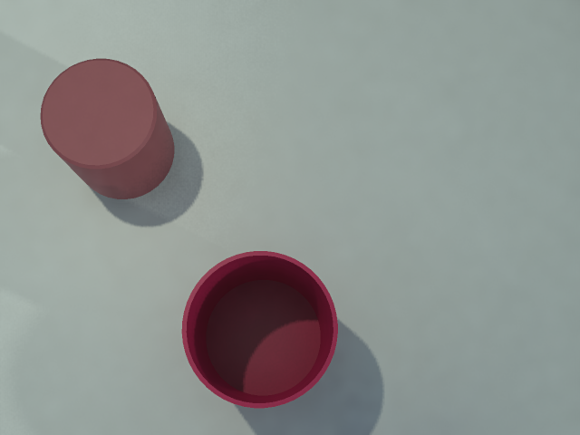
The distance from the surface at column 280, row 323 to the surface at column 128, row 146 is 8.8 cm.
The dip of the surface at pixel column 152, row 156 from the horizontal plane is 90 degrees.
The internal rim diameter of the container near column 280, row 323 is 4.5 cm.
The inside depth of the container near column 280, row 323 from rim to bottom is 5.6 cm.
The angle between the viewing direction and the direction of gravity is 12 degrees.
